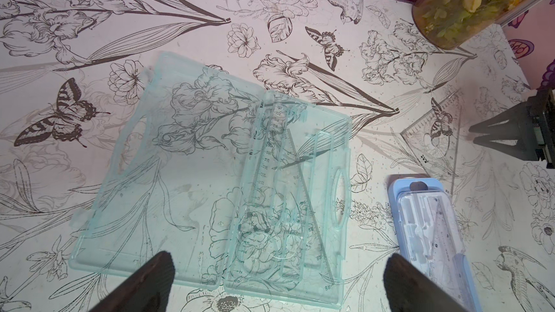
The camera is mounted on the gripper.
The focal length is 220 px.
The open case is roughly 31.7cm across.
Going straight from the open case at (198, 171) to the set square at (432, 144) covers 41.1cm.
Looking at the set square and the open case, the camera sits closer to the open case.
